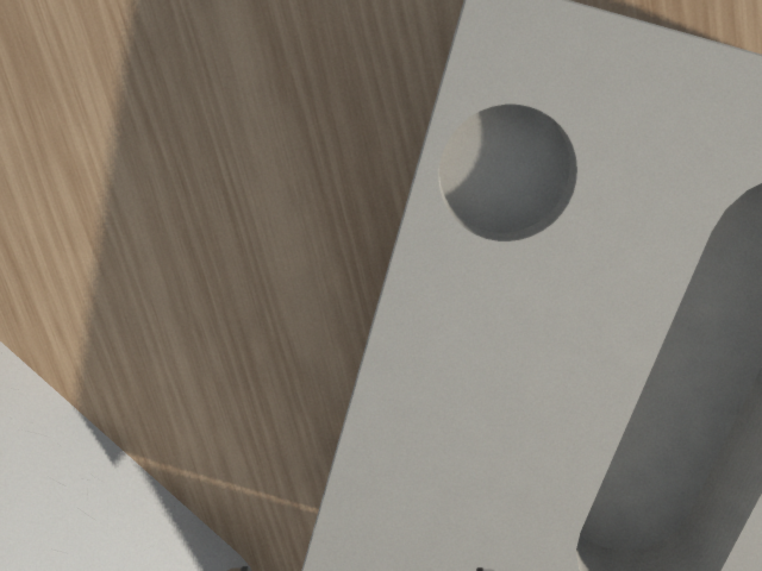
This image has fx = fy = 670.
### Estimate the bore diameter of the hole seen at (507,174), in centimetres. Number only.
3.6

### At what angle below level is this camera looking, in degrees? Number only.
72

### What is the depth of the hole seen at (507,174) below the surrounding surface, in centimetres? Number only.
1.1

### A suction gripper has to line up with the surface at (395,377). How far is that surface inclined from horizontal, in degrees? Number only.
0

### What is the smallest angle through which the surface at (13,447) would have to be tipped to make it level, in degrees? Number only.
90

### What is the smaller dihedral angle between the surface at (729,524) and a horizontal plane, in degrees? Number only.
90

